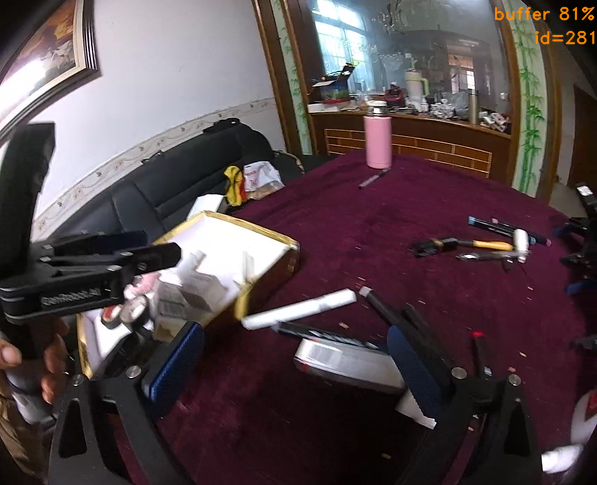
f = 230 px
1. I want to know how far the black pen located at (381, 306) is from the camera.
It's roughly 9.1 in from the lens.
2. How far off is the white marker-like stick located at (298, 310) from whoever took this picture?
It's roughly 9.7 in from the lens.
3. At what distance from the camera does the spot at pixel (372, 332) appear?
It's about 8.8 in away.
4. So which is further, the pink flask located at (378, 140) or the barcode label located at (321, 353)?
Farther: the pink flask
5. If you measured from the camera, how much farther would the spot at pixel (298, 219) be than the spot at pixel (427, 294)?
It's 6.7 in farther away.
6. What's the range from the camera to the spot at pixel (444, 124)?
It's roughly 30.4 in from the lens.
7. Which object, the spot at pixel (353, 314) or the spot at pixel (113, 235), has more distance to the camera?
The farther one is the spot at pixel (353, 314).
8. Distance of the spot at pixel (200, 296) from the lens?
It's 9.8 in away.
